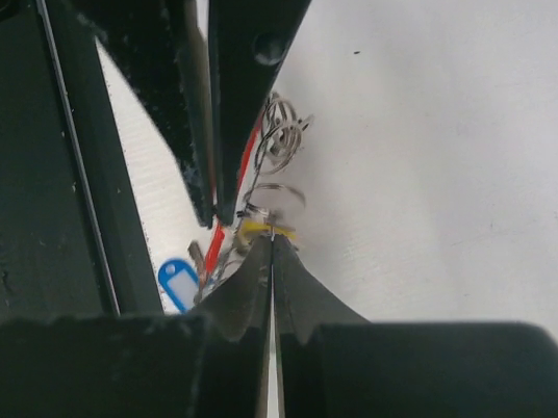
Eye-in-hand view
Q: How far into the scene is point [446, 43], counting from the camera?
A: 28.1 centimetres
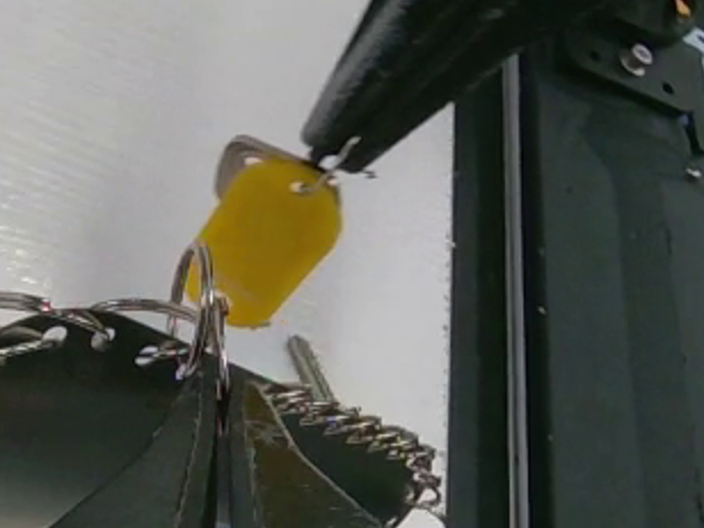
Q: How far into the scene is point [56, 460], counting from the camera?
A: 14.3 centimetres
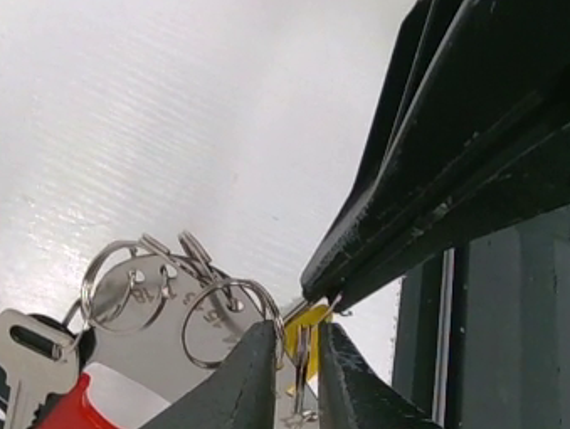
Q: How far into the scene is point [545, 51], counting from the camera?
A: 10.2 centimetres
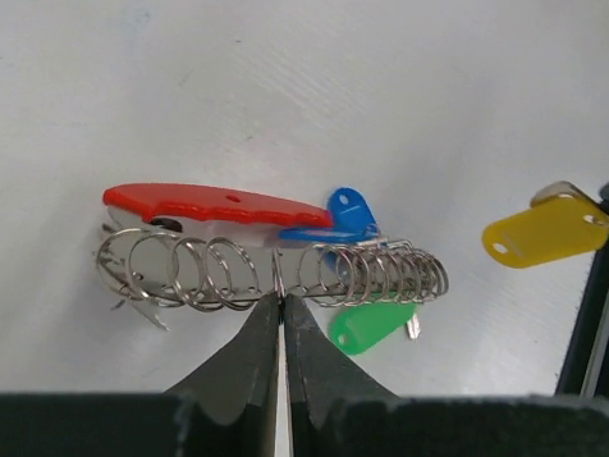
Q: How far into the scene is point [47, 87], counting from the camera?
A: 22.6 centimetres
